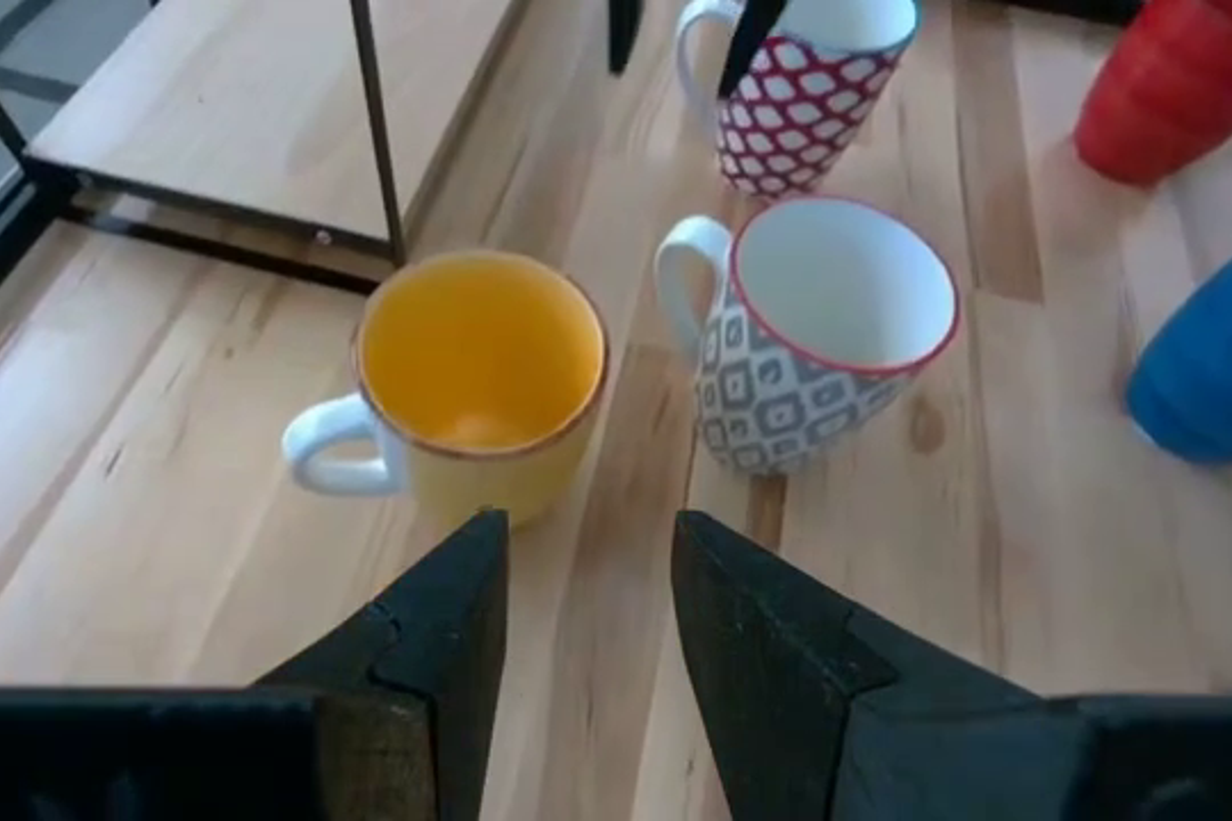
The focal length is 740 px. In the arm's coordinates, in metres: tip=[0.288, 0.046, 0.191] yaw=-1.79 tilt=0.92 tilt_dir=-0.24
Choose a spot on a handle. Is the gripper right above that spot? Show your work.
Handle: pixel (334, 423)
Where the gripper would land: (545, 756)
Gap right in the picture: about -0.075 m
Gap up in the picture: about 0.090 m
Picture right, in the arm's axes = (cos(yaw), sin(yaw)) = (cos(-1.79), sin(-1.79)) = (-0.217, -0.976)
Picture up, in the arm's axes = (-sin(yaw), cos(yaw)) = (0.976, -0.217)
Move = gap right * picture right + gap up * picture up = -0.075 * (-0.217, -0.976) + 0.090 * (0.976, -0.217) = (0.104, 0.054) m
Goal = tip + move = (0.288, 0.046) + (0.104, 0.054) = (0.392, 0.100) m
Distance to move = sqrt(0.104^2 + 0.054^2) = 0.117 m
Lined up (within 0.02 m)? 0.117 >= 0.02, so no
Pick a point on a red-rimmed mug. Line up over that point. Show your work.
Red-rimmed mug: pixel (799, 377)
Where the gripper would land: (545, 756)
Gap right in the picture: about 0.087 m
Gap up in the picture: about 0.111 m
Picture right, in the arm's axes = (cos(yaw), sin(yaw)) = (cos(-1.79), sin(-1.79)) = (-0.217, -0.976)
Picture up, in the arm's axes = (-sin(yaw), cos(yaw)) = (0.976, -0.217)
Move = gap right * picture right + gap up * picture up = 0.087 * (-0.217, -0.976) + 0.111 * (0.976, -0.217) = (0.089, -0.109) m
Goal = tip + move = (0.288, 0.046) + (0.089, -0.109) = (0.377, -0.063) m
Distance to move = sqrt(0.089^2 + (-0.109)^2) = 0.141 m
Already lined up (within 0.02 m)? 0.141 >= 0.02, so no
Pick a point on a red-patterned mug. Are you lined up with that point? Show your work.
Red-patterned mug: pixel (785, 124)
Where the gripper would land: (545, 756)
Gap right in the picture: about 0.124 m
Gap up in the picture: about 0.293 m
Picture right, in the arm's axes = (cos(yaw), sin(yaw)) = (cos(-1.79), sin(-1.79)) = (-0.217, -0.976)
Picture up, in the arm's axes = (-sin(yaw), cos(yaw)) = (0.976, -0.217)
Move = gap right * picture right + gap up * picture up = 0.124 * (-0.217, -0.976) + 0.293 * (0.976, -0.217) = (0.259, -0.185) m
Goal = tip + move = (0.288, 0.046) + (0.259, -0.185) = (0.547, -0.139) m
Distance to move = sqrt(0.259^2 + (-0.185)^2) = 0.318 m
Lined up (within 0.02 m)? 0.318 >= 0.02, so no
